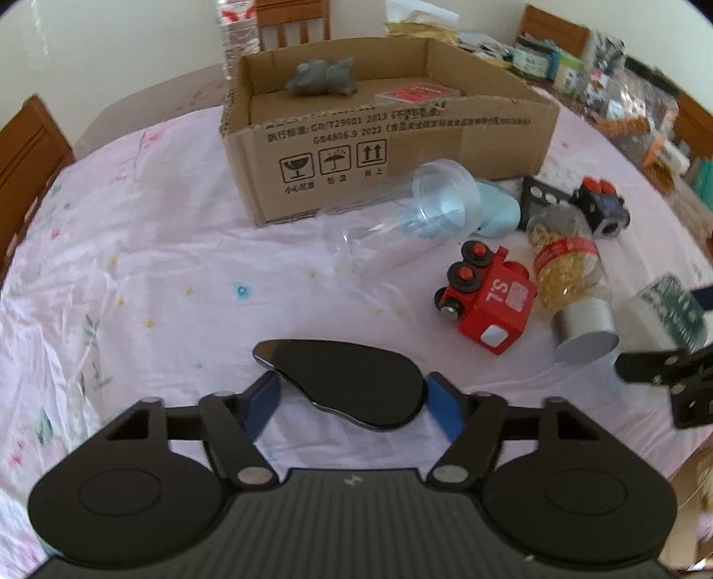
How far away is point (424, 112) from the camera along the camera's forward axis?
0.179m

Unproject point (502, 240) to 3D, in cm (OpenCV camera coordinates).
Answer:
(10.5, -4.1, 21.3)

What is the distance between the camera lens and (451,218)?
0.633 feet

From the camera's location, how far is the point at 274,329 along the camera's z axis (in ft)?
0.588

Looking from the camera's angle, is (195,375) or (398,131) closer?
(195,375)

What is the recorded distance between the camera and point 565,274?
0.504ft

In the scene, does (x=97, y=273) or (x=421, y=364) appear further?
(x=97, y=273)

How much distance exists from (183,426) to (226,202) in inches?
7.92

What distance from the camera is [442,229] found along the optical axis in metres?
0.201

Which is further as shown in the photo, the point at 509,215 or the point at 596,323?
the point at 509,215

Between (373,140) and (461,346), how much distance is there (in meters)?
0.133

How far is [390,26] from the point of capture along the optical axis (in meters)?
0.435

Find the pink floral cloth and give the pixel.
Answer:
(133,267)

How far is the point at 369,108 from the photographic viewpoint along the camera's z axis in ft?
0.552

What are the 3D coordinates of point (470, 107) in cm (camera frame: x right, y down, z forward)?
(7.7, -12.5, 18.1)

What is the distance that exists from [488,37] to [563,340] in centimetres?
149.9

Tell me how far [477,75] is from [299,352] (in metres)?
0.330

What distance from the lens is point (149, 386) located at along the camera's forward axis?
0.517ft
